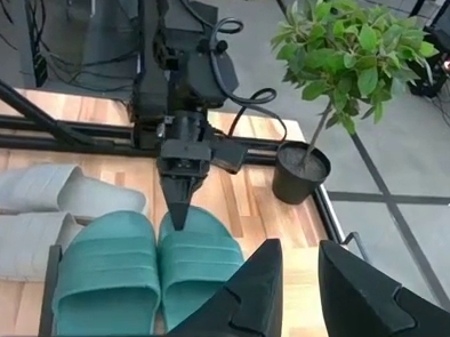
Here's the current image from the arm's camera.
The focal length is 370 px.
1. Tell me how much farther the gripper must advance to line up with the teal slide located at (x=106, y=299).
22.4 cm
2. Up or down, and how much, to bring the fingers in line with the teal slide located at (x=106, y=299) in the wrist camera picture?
down by 18.5 cm
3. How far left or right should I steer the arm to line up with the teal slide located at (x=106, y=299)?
left by 18.4 cm
